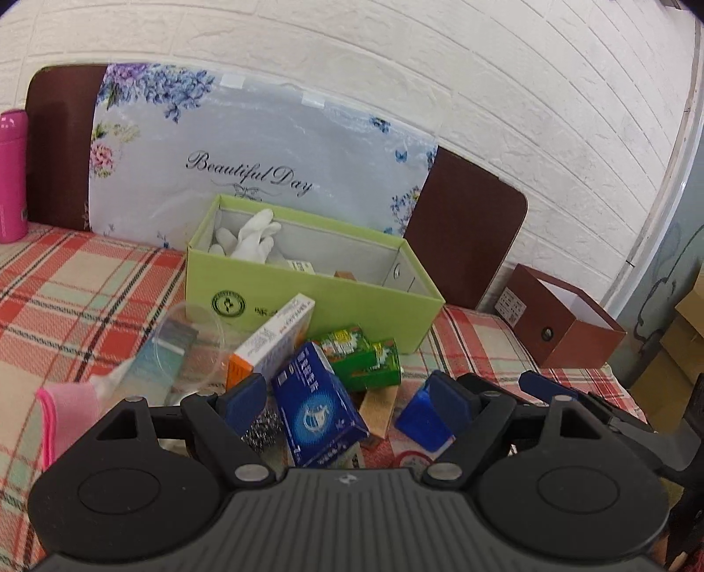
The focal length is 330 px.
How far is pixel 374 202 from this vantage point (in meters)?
0.449

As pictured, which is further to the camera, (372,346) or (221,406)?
(372,346)

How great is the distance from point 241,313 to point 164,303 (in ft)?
0.315

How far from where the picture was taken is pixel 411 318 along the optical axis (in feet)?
1.191

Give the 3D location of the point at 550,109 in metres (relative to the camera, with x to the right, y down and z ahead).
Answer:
(0.353, -0.327, 0.416)

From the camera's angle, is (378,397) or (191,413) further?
(378,397)

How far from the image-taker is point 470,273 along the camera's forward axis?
0.552m

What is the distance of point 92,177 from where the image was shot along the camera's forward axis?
33.6 centimetres

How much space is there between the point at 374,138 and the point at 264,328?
292 millimetres

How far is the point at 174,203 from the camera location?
39.5 cm

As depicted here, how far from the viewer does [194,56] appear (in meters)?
0.305

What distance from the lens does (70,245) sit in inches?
13.07

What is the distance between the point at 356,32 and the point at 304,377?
423 millimetres

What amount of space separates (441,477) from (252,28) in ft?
1.560

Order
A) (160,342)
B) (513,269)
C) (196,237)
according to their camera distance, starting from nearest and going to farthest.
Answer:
(160,342) → (196,237) → (513,269)

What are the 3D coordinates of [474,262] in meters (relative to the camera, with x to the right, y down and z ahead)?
(0.223, -0.063, 0.539)

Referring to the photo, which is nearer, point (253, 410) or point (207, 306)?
point (253, 410)

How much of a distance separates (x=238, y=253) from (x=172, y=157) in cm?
16.3

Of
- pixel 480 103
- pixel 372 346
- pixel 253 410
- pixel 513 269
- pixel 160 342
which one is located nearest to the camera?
pixel 253 410

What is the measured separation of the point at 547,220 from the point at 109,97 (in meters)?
0.763

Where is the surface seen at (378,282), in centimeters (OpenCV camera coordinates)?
(5.0, -2.5, 51.7)

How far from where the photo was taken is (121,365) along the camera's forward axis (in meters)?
0.232

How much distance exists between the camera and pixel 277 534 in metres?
0.043
